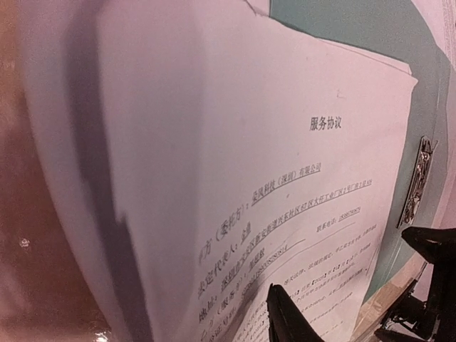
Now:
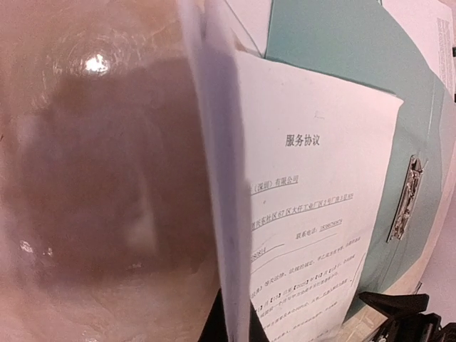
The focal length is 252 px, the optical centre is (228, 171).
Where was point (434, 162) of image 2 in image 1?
[441, 142]
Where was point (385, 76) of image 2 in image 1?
[398, 52]
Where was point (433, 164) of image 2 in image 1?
[441, 144]
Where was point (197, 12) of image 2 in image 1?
out of view
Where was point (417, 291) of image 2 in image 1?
[422, 272]
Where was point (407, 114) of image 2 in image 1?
[418, 93]
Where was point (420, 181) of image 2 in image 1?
[430, 163]
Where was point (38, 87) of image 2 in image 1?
out of view
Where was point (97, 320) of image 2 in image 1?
out of view
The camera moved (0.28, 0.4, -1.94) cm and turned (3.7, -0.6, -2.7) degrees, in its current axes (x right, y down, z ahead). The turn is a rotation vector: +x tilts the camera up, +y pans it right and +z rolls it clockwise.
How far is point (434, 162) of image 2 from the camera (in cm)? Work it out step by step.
In image 1: (441, 142)
Lens distortion: too large to triangulate
Depth by eye ~ 27.2 cm
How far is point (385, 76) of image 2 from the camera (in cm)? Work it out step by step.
In image 1: (398, 52)
Lens distortion: too large to triangulate
Depth by eye ~ 15.4 cm
